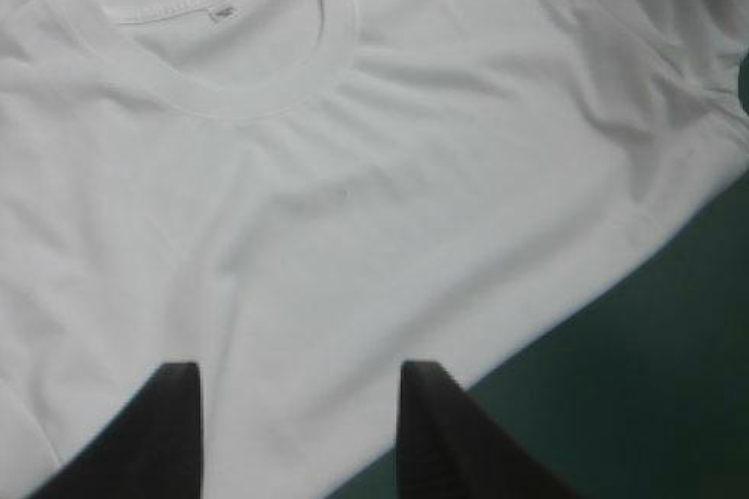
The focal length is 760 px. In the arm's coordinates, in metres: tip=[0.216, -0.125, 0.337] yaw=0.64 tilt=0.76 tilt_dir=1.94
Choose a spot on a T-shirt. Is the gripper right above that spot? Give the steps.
T-shirt: at (299, 164)
Where the gripper would land: (169, 480)
Offset right in the picture ≈ 0.067 m
Offset up in the picture ≈ 0.168 m
Picture right, in the arm's axes = (cos(yaw), sin(yaw)) = (cos(0.64), sin(0.64)) = (0.802, 0.597)
Picture up, in the arm's axes = (-sin(yaw), cos(yaw)) = (-0.597, 0.802)
Move = offset right × picture right + offset up × picture up = 0.067 × (0.802, 0.597) + 0.168 × (-0.597, 0.802) = (-0.047, 0.175) m
Target = tip + move = (0.216, -0.125) + (-0.047, 0.175) = (0.169, 0.050) m
Distance to move = √((-0.047)² + 0.175²) = 0.181 m
Lined up (within 0.02 m)? 0.181 ≥ 0.02, so no
